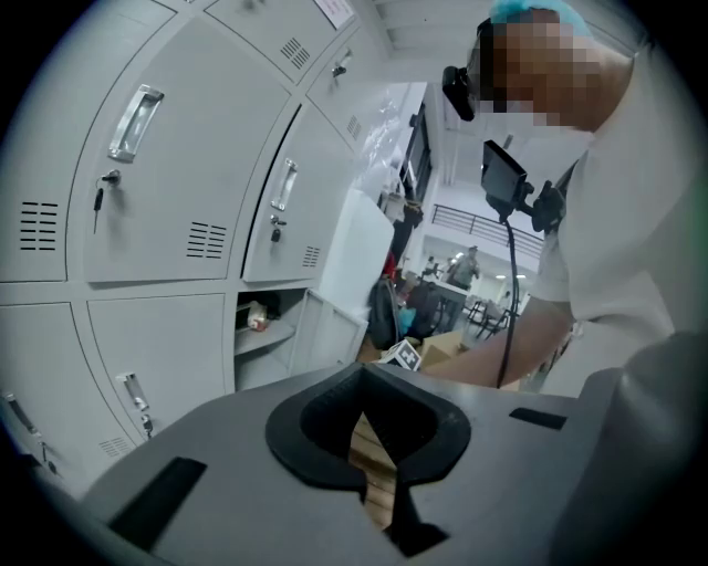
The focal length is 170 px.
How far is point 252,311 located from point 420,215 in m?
1.605

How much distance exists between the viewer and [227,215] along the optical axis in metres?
0.250

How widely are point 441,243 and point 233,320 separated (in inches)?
231.88

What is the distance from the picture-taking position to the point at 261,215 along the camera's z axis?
0.990ft

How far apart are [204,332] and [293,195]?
1.197 ft

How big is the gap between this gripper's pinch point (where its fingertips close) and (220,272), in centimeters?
33.4

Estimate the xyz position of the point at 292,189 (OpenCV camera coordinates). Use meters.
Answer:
(-0.150, -0.215, 0.343)

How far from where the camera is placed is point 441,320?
1265 millimetres

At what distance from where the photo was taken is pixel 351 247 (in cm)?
61.8

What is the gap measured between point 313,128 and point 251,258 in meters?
0.341

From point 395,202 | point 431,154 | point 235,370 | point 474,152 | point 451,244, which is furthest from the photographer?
point 451,244

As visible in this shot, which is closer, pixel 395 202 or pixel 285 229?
pixel 285 229

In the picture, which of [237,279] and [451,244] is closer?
[237,279]

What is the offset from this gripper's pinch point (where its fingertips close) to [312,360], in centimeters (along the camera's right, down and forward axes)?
(-18.8, 26.0, 50.9)

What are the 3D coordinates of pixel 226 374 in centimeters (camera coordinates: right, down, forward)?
(-34.8, 24.4, 34.3)

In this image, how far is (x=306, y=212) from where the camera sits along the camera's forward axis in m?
0.412

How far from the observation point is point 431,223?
5192 millimetres

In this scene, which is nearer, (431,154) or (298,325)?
(298,325)

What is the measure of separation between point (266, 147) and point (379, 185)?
2.631 feet

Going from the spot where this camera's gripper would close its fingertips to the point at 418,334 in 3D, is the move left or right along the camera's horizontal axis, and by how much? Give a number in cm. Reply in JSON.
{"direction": "right", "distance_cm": 43.1}

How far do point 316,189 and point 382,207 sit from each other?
1.039 metres

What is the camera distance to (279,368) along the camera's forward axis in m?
0.668

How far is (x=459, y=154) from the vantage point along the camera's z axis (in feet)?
11.892

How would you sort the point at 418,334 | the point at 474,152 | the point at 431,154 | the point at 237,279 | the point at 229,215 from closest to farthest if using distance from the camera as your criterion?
the point at 229,215
the point at 237,279
the point at 418,334
the point at 474,152
the point at 431,154

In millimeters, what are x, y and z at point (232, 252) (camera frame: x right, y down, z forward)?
(-250, -60, 287)

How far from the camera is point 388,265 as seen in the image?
1.187m

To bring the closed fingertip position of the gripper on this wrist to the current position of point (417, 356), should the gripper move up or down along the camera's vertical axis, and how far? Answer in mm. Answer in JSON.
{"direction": "down", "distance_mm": 123}
